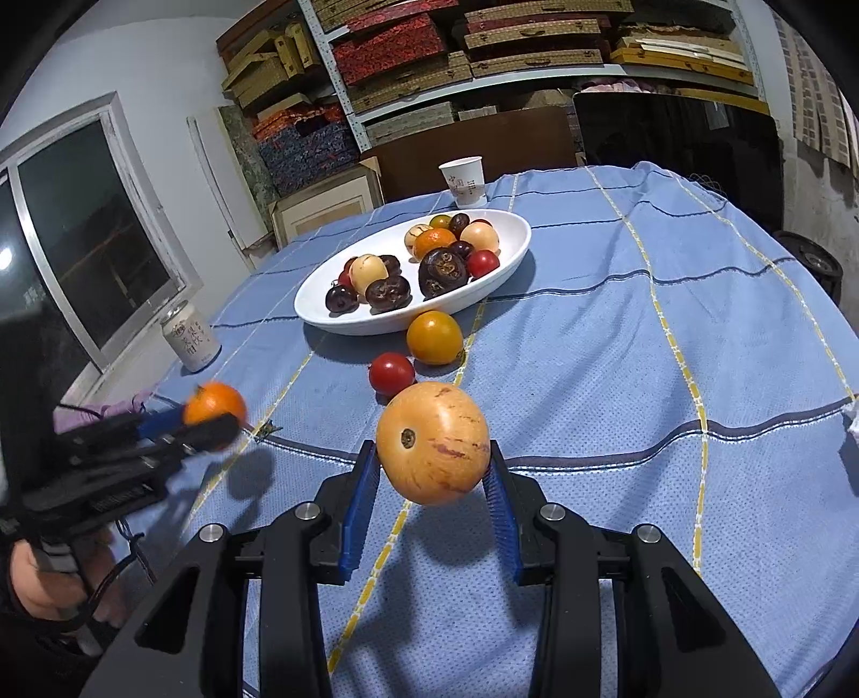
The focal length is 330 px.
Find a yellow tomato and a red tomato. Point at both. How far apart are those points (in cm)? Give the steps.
Yellow tomato: at (434, 337), depth ≈ 21.9 cm
Red tomato: at (392, 371), depth ≈ 21.3 cm
Offset across the image ≈ 3.5 cm
Depth offset = 21.9 - 21.3 = 0.6 cm
Straight-line distance = √(offset across the image² + depth offset²) = √(3.5² + 0.6²) = 3.6 cm
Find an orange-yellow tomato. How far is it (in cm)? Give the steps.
Pixel: (430, 432)
Edges: (406, 388), (460, 496)
Size in the image = √((460 - 406)² + (496 - 388)²) = 121 px
True size ≈ 4.0 cm
Distance from the camera = focal length · true size / size in the image = 330 · 4.0 / 121 = 10.9 cm
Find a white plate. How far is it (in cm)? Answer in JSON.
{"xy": [514, 231], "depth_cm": 31.7}
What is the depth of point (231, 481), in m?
0.208
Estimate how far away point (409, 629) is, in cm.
11.1
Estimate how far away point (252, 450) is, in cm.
22.9
